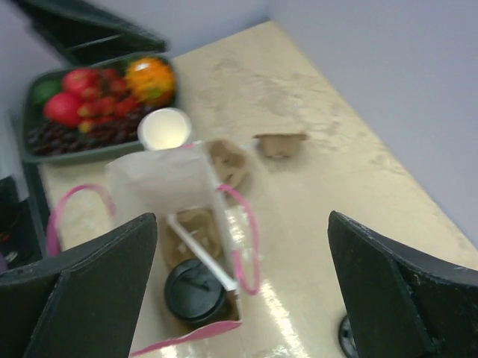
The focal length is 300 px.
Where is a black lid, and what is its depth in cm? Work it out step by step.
Location: (195, 294)
Opposite edges: (171, 272), (215, 315)
Span in the image = √((215 - 171)² + (315 - 272)²) = 62 px
True span ≈ 8.4 cm
Depth = focal length × true span / span in the image = 300 × 8.4 / 62 = 40.6 cm
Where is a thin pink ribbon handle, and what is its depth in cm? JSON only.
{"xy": [55, 245], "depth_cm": 56.4}
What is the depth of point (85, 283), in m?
0.082
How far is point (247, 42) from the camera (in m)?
0.805
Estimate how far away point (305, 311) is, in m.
0.518
